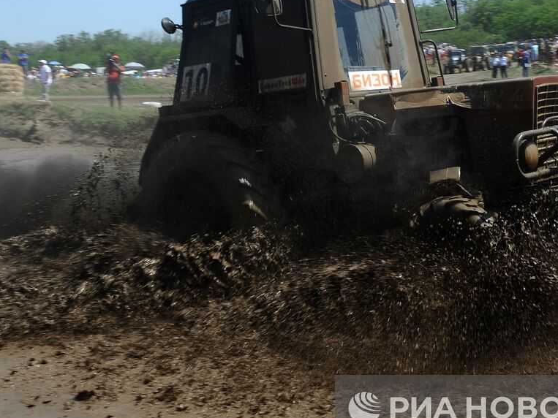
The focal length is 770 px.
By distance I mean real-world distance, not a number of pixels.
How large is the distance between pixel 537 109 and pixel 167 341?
301cm

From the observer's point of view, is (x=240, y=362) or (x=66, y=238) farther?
(x=66, y=238)

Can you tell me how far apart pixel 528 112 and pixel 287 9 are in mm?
1943

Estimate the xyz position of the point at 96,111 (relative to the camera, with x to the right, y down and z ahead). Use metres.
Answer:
(-4.77, -2.57, 20.51)

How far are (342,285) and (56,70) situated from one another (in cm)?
3566

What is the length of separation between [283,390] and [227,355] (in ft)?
2.03

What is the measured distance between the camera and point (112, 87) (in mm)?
22815

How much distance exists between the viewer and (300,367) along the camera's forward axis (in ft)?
15.3

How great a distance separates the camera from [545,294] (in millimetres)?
4670

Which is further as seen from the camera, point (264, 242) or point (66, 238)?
point (66, 238)

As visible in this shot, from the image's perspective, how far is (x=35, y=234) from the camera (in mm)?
7480

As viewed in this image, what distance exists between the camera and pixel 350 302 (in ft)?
15.9

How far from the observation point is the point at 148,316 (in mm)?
5633

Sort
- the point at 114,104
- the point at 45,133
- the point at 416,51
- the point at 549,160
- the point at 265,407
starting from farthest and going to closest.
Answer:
the point at 114,104 → the point at 45,133 → the point at 416,51 → the point at 549,160 → the point at 265,407

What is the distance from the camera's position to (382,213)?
536 cm

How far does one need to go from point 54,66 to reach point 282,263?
123 ft

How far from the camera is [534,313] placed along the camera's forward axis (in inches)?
182

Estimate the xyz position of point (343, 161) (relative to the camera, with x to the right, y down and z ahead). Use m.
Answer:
(0.45, -0.34, 5.37)

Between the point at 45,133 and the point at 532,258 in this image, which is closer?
the point at 532,258

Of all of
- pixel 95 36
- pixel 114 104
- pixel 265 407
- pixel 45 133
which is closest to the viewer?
pixel 265 407

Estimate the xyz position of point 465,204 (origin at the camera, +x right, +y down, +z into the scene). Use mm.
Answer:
(1201, -26, 4859)

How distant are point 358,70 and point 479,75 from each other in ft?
83.1

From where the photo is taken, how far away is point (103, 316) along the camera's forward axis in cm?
569
